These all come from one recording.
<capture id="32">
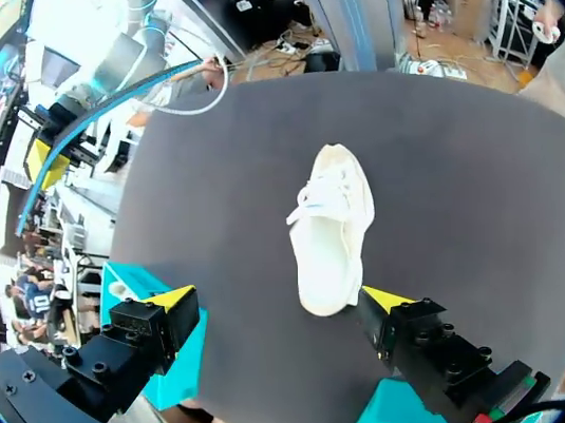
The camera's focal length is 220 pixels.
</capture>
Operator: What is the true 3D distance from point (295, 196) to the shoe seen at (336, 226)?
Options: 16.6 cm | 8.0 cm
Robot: 16.6 cm
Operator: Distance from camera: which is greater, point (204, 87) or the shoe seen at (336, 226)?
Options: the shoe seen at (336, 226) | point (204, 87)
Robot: point (204, 87)
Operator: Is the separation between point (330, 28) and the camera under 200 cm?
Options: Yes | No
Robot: Yes
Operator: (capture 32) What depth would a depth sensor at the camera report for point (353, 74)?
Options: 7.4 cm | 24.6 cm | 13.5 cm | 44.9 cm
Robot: 44.9 cm
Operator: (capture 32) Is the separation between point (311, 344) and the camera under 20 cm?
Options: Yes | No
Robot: No
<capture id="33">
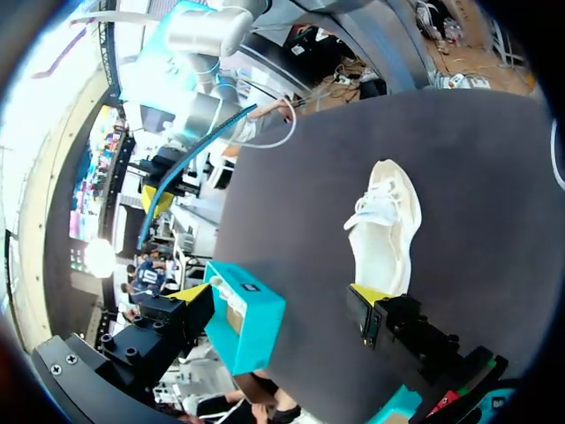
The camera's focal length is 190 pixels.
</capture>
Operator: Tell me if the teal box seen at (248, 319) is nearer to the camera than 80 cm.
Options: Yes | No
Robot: Yes
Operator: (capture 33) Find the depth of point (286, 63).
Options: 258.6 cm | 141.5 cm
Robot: 141.5 cm
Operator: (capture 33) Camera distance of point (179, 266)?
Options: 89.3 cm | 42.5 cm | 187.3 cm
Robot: 187.3 cm
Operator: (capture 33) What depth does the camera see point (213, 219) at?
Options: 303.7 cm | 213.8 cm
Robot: 303.7 cm
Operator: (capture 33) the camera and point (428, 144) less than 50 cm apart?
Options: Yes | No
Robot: Yes
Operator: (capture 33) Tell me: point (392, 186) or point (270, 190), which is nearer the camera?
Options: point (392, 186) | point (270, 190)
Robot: point (392, 186)
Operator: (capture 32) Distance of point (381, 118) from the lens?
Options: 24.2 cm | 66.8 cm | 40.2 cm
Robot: 40.2 cm
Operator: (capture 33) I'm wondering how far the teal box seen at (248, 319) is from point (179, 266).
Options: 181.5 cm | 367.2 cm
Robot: 181.5 cm
